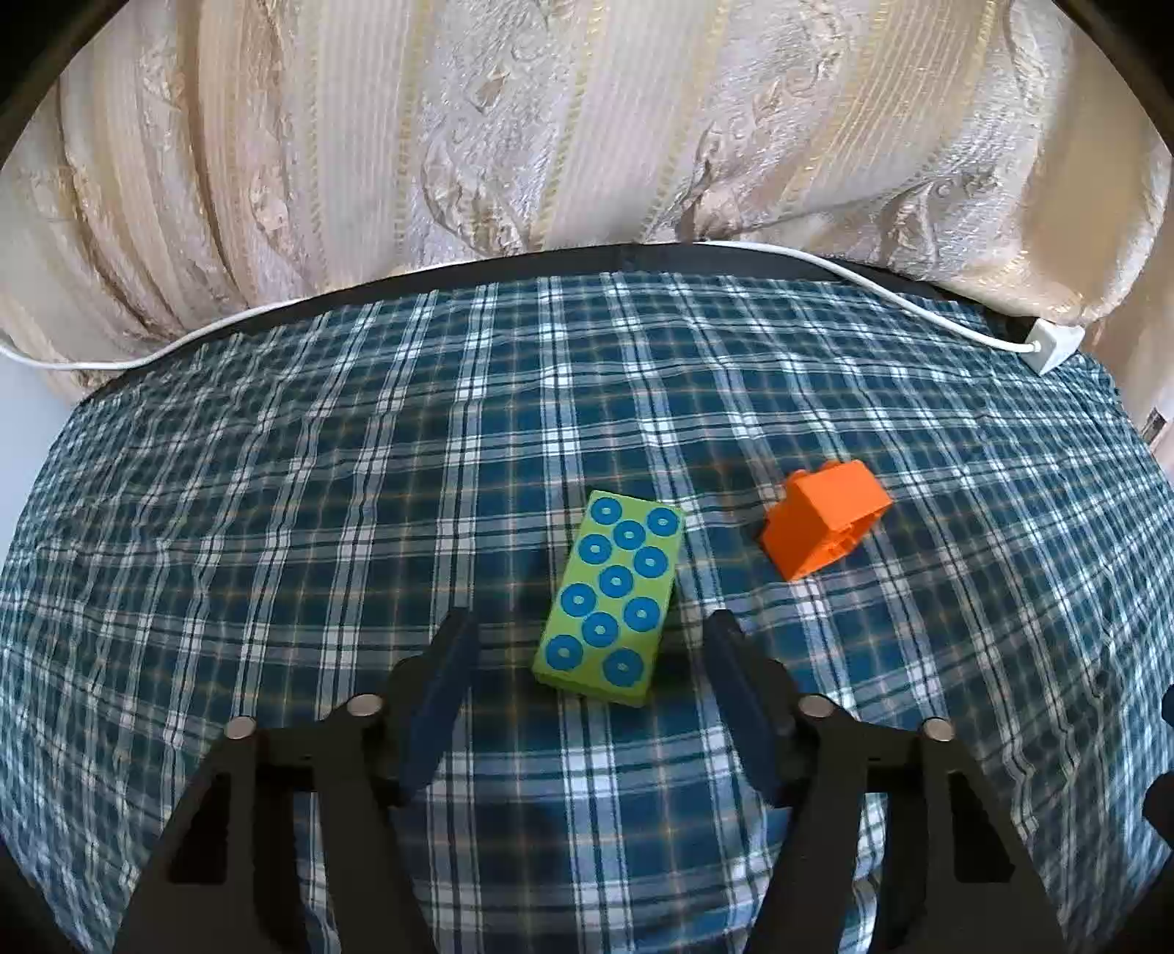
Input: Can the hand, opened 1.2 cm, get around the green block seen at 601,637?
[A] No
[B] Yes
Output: A
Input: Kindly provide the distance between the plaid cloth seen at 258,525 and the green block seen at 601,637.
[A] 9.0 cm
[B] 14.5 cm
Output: B
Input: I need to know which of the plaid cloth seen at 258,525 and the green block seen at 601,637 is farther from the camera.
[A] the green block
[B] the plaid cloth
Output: B
